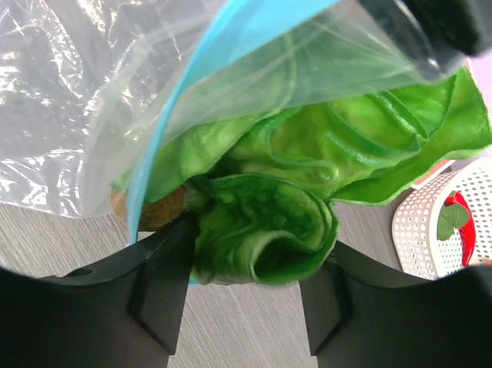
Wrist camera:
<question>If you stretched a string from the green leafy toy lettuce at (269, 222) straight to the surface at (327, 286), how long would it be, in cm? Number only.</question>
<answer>2.7</answer>
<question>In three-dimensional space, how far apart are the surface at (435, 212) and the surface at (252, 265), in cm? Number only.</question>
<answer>41.8</answer>
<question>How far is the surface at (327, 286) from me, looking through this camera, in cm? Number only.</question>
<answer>8.7</answer>
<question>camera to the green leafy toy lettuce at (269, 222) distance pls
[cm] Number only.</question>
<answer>10.1</answer>
